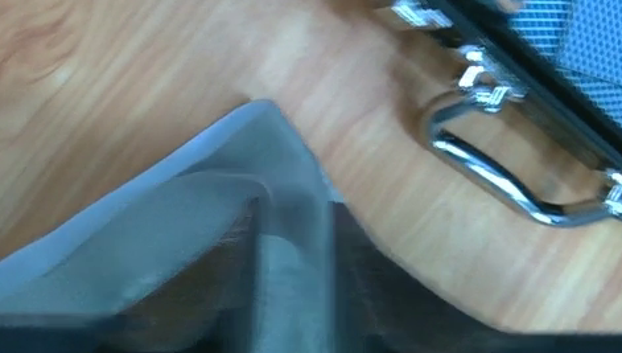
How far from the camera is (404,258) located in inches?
10.10

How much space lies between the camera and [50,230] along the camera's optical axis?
7.71 inches

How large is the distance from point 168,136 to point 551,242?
0.647ft

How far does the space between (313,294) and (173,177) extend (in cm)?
7.5

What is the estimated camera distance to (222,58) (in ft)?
0.666

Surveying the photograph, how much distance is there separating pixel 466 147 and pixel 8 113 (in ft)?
0.575

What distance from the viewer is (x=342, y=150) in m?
0.231

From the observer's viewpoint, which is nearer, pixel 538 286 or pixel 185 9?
pixel 185 9

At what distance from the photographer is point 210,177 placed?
0.209 metres

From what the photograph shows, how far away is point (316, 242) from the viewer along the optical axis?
0.755 feet

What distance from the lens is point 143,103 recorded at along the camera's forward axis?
197 millimetres

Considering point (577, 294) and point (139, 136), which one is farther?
point (577, 294)

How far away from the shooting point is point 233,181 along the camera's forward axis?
21.1 centimetres

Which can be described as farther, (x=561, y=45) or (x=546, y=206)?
(x=546, y=206)

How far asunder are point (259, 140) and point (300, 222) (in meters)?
0.037

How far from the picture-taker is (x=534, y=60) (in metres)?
0.204

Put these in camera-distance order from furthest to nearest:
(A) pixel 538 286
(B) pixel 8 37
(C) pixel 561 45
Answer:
(A) pixel 538 286, (C) pixel 561 45, (B) pixel 8 37

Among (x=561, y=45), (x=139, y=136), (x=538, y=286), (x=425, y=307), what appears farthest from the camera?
(x=538, y=286)

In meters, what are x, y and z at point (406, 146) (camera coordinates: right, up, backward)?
(0.040, 0.013, -0.242)

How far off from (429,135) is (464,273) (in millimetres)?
76

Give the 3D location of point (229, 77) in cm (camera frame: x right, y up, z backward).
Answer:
(-3.0, 3.6, -20.6)

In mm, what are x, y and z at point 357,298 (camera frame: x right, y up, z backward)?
(8, -20, -95)

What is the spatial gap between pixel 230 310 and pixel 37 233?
136 millimetres
